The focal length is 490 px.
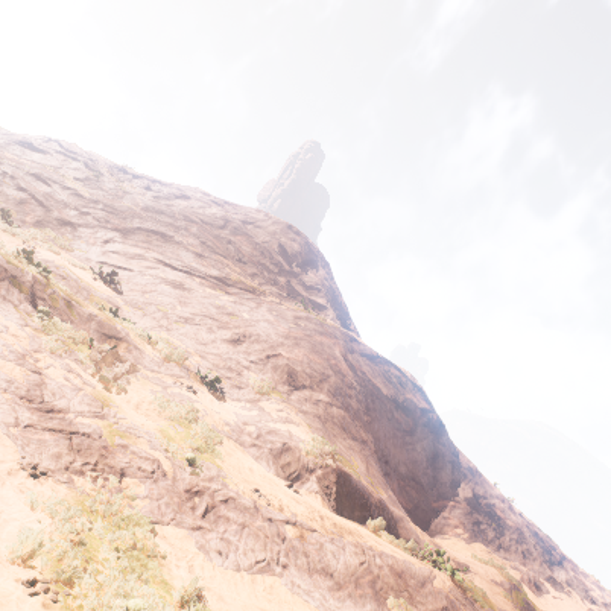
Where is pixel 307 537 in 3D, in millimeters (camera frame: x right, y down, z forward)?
(8, 4927, 10168)

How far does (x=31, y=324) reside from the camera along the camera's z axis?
34.4ft

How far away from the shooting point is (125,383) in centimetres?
1101

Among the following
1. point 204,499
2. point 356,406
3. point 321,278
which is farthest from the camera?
point 321,278

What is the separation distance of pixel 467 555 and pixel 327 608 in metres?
12.9

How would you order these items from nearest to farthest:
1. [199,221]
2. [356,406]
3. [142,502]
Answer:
[142,502], [356,406], [199,221]

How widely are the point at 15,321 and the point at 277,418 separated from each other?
8.08 metres

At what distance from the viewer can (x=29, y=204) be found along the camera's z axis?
21.4 m

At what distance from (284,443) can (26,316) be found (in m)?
7.60

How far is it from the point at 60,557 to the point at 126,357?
684 cm

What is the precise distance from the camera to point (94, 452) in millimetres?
8297

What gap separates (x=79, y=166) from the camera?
104ft

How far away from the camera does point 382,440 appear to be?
22.3m

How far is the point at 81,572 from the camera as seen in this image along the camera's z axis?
543 cm

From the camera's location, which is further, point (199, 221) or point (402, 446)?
point (199, 221)

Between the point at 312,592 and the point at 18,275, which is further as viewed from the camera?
the point at 18,275

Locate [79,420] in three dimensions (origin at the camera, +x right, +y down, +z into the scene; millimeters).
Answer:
(-4353, 2218, 8787)

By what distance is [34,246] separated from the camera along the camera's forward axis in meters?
16.9

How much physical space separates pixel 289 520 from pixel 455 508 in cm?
1623

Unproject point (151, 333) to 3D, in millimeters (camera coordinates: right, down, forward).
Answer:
(-5194, 963, 15683)

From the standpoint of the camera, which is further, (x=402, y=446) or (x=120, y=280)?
(x=402, y=446)

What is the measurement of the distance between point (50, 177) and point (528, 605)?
95.1ft

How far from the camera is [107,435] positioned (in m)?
8.85
